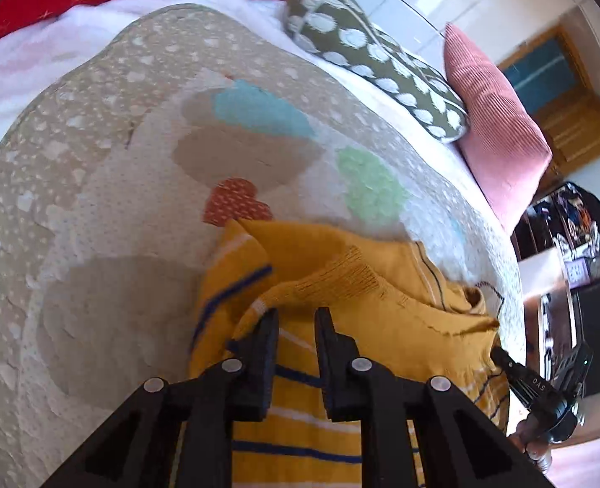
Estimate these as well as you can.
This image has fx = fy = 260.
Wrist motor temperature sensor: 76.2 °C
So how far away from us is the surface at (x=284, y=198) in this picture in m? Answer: Approximately 0.184 metres.
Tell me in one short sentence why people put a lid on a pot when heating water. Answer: A lid traps heat so the water boils faster.
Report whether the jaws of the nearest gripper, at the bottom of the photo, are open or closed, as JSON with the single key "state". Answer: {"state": "open"}
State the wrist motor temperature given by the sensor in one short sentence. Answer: The wrist motor temperature is 76.2 °C.
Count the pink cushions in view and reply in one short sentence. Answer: There is one pink cushion in view.
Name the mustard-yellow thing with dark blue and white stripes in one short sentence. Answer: It is a knitted sweater.
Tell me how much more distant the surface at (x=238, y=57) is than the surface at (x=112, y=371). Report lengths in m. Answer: Roughly 0.116 metres.
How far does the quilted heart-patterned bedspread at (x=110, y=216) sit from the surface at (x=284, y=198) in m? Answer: About 0.119 metres apart.
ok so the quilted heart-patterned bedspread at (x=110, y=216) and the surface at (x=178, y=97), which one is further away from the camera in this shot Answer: The surface at (x=178, y=97).
